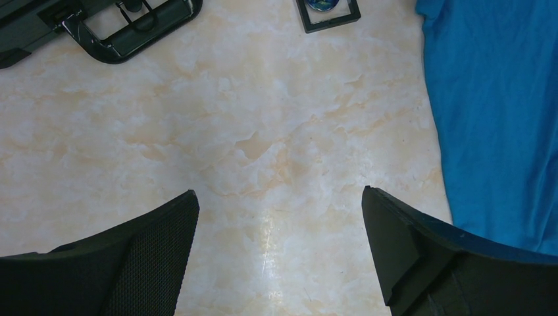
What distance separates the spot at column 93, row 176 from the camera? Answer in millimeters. Somewhere near 313 mm.
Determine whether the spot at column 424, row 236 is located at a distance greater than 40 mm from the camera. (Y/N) Y.
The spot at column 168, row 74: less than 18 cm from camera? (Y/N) N.
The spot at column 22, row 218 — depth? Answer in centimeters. Roughly 30.4 cm from the viewpoint.
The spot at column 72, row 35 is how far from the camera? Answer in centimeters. Approximately 27.9 cm.
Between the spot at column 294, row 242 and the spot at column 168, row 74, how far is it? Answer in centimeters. About 24.4 cm, straight-line.
